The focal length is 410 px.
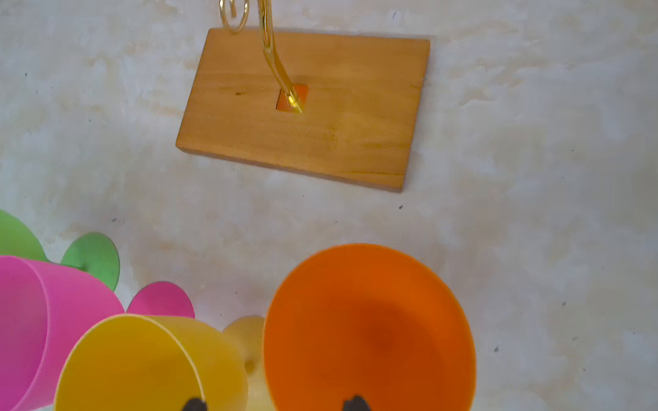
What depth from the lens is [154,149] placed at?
1.319 feet

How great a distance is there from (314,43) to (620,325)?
29.9 centimetres

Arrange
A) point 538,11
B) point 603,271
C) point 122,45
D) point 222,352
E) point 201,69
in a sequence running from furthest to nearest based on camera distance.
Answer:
point 122,45, point 201,69, point 538,11, point 603,271, point 222,352

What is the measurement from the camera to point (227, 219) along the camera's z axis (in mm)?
371

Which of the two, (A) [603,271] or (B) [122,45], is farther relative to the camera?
(B) [122,45]

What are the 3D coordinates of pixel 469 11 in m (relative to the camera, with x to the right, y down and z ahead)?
(0.118, -0.157, 0.369)

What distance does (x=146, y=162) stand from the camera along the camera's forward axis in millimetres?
400

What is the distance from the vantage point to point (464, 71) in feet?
1.18

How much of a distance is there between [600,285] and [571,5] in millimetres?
206

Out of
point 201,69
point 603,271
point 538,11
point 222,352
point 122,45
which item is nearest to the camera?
point 222,352

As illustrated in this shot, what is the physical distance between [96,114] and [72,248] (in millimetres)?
142

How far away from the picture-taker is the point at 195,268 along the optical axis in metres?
0.37

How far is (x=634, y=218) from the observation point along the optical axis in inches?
12.47

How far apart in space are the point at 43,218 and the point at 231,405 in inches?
13.54

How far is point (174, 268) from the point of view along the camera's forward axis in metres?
0.37

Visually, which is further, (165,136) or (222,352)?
(165,136)

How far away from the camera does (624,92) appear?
334 millimetres

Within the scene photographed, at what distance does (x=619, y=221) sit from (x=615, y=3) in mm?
162

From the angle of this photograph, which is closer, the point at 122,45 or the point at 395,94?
the point at 395,94

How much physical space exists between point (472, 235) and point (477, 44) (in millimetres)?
152

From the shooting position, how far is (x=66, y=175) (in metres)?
0.42

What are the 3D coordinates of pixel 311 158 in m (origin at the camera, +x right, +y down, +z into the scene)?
(-0.017, -0.037, 0.346)

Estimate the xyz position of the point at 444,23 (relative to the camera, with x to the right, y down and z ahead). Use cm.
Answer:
(9.7, -14.9, 37.1)
